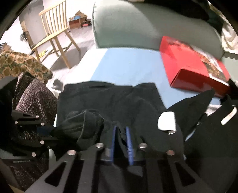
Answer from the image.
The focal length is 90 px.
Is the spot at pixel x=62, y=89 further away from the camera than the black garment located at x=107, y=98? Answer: yes
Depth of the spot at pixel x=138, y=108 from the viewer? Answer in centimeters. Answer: It's roughly 17.7 centimeters from the lens.
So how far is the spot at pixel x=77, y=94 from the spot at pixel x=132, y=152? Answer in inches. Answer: About 8.0 inches apart.
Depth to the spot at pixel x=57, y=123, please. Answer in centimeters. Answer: The spot at pixel x=57, y=123 sits about 18.7 centimeters away.
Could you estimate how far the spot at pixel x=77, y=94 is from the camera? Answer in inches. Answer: Roughly 8.6 inches from the viewpoint.
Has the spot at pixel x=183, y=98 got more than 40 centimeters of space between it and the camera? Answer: no
